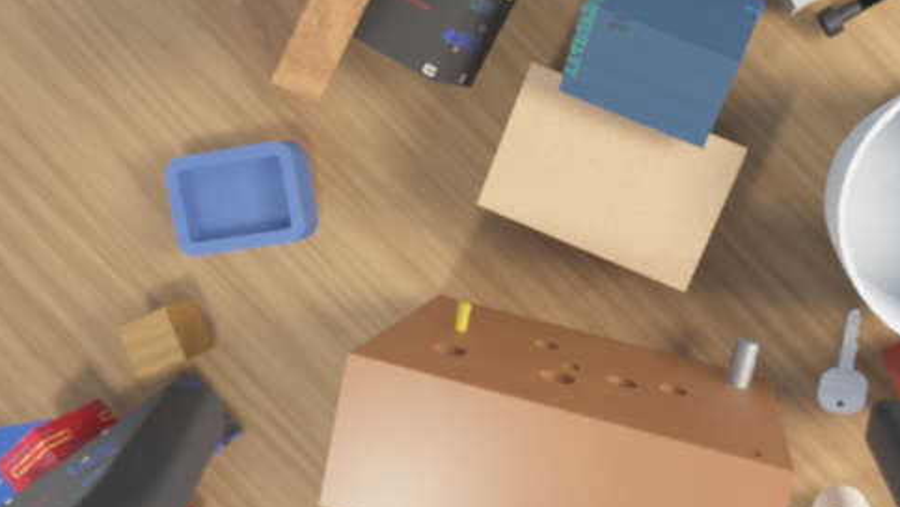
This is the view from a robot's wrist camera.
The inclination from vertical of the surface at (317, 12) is 56 deg.
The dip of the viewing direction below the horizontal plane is 73 deg.
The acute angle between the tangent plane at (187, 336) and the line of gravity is 1 deg.
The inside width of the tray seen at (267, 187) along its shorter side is 4.2 centimetres.
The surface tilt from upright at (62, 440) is 0 deg.
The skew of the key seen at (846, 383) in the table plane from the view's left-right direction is 83 deg.
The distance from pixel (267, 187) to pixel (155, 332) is 10.6 centimetres.
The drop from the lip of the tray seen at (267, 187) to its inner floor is 1.2 centimetres.
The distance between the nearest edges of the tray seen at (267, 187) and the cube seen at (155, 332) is 3.1 centimetres.
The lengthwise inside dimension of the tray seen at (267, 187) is 6.5 centimetres.
